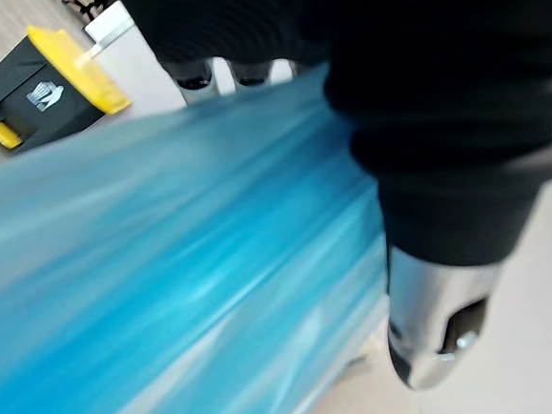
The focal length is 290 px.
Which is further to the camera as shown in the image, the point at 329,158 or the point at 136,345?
the point at 329,158

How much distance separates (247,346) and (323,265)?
0.098 feet

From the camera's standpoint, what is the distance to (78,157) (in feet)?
0.296

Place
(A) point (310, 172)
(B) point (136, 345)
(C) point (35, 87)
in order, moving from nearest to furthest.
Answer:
(B) point (136, 345)
(A) point (310, 172)
(C) point (35, 87)

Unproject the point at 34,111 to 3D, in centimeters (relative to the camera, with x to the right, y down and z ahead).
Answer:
(-82.7, -32.8, 104.0)

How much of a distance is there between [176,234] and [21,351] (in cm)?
4.0

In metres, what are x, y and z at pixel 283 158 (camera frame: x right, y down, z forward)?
(0.003, -0.015, 0.091)

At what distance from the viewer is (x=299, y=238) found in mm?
81

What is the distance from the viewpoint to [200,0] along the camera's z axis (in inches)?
2.57

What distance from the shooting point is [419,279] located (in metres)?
0.064

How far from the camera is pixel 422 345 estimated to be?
0.231 ft

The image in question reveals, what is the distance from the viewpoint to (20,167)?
84 millimetres

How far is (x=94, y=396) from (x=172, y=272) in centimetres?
2.9

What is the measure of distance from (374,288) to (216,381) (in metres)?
0.052

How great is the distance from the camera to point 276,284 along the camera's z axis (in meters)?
0.079

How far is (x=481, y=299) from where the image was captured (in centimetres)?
6.4

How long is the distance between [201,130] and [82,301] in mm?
65

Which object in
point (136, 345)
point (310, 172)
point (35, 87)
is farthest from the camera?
point (35, 87)

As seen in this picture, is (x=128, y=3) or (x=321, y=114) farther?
(x=321, y=114)

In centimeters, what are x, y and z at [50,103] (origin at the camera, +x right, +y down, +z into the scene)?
(-77.1, -35.3, 103.4)

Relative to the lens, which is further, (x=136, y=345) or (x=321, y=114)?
(x=321, y=114)

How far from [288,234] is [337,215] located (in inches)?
0.62

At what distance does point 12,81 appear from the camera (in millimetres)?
989
